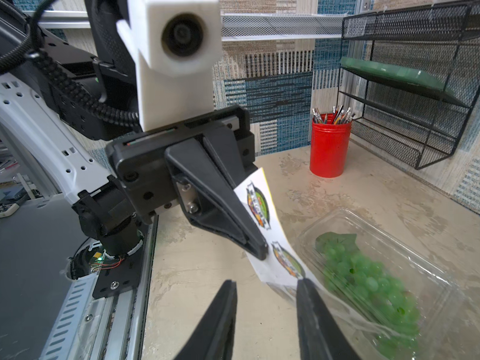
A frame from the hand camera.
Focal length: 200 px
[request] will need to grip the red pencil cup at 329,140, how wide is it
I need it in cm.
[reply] ~10.3 centimetres
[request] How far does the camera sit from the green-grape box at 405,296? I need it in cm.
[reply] ~28.7 centimetres
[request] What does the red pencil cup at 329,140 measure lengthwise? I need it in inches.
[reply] ~6.0 inches
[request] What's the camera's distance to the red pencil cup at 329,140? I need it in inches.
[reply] ~22.1 inches
